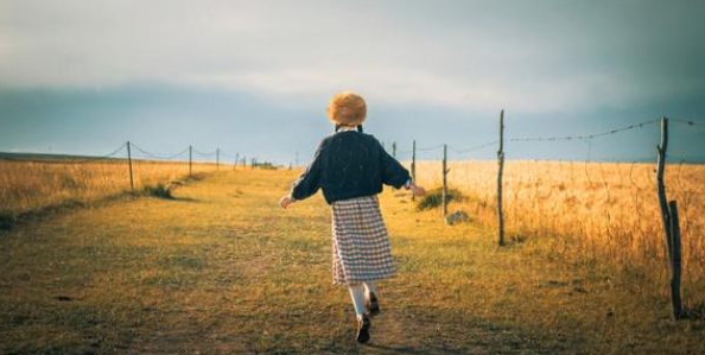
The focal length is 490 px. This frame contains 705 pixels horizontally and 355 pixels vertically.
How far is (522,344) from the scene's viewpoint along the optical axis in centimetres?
463

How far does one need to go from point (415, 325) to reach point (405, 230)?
7.33 meters

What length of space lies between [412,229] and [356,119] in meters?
8.27

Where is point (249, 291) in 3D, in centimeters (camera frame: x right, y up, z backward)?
(-137, -152, -650)

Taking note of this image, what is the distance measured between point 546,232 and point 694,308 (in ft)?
15.7

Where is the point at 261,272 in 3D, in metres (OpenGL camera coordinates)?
(-1.42, -1.49, -7.67)

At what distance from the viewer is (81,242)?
9.75 meters

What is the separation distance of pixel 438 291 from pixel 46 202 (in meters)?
12.4

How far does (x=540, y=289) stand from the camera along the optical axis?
6729 mm

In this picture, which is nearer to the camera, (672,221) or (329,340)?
(329,340)

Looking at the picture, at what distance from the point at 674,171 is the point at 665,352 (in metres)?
46.5

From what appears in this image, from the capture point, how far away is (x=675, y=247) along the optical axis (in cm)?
545

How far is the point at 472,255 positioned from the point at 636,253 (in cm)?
265

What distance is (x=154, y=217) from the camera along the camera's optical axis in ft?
44.8

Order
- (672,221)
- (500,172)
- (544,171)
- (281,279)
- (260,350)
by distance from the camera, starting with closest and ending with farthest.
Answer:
(260,350) → (672,221) → (281,279) → (500,172) → (544,171)

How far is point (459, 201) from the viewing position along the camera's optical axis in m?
16.4

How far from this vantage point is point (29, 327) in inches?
193

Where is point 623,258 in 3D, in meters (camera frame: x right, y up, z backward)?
(4.23, -1.26, -7.54)

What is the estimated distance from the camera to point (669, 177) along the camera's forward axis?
37117 mm

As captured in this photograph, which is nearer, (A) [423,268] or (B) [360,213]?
(B) [360,213]

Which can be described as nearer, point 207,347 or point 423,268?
point 207,347

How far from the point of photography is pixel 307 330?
194 inches

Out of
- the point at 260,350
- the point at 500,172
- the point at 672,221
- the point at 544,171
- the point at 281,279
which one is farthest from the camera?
the point at 544,171
